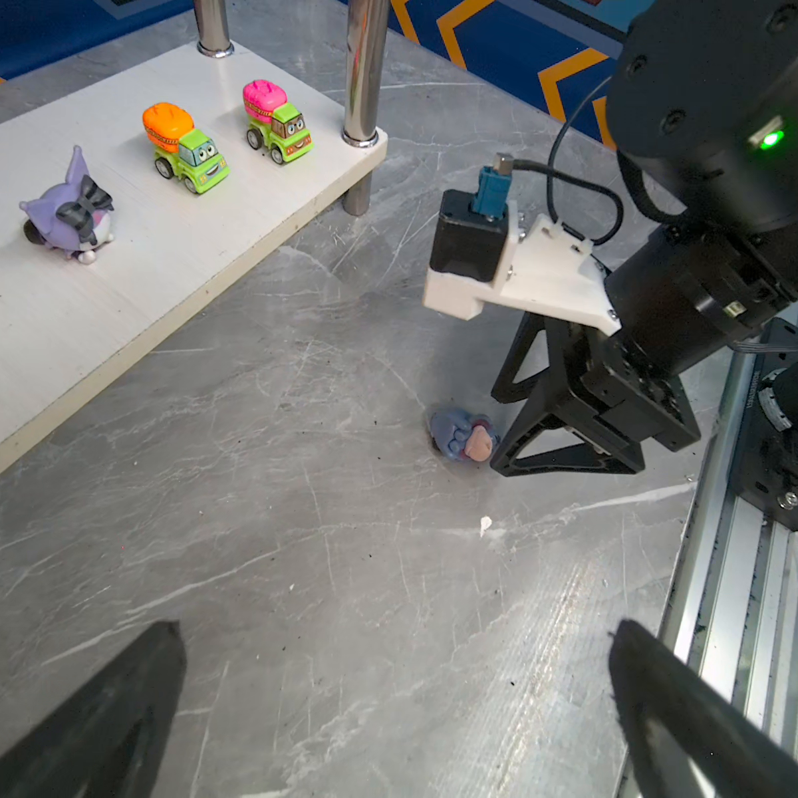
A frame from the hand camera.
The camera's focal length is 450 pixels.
<question>A gripper sweeps horizontally across the image from the right edge to the left edge. Which does it pass first, the purple horned toy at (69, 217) or the glossy blue figurine?</question>
<answer>the glossy blue figurine</answer>
<question>Sliding a ruler held flat across the picture from its top edge downward, which of the purple horned toy or the glossy blue figurine does the ruler reach first?</question>
<answer>the purple horned toy</answer>
<question>Which way should the camera pan to push the purple horned toy out of the frame as quickly as possible: right or left?</question>
<answer>right</answer>
<question>Gripper shoves the glossy blue figurine sideways, camera view: which way does it go, right or left?</question>
<answer>right</answer>
<question>In a NumPy image array indexed as img[row, col] with row 0 at the top, is the row index of the purple horned toy larger than that of the glossy blue figurine?</question>
<answer>no</answer>
